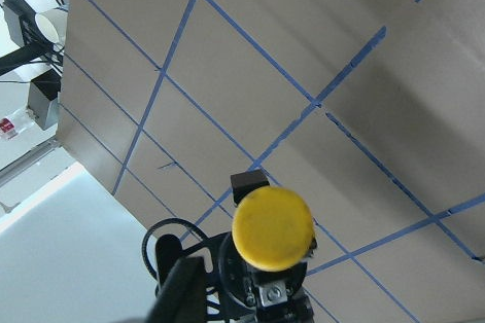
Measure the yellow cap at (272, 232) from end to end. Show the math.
Actual size: about 5.7 cm
Edge pixels: (272, 186), (272, 271)
Apparent size = 271 - 186 = 85 px
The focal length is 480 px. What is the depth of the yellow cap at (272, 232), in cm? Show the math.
Distance from the camera = focal length * actual size / apparent size = 480 * 5.7 / 85 = 32.2 cm
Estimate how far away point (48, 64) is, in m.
1.324
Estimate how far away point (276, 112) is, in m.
0.758
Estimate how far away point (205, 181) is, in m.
1.029
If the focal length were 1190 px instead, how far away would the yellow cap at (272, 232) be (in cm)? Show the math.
Distance from the camera = focal length * actual size / apparent size = 1190 * 5.7 / 85 = 79.8 cm
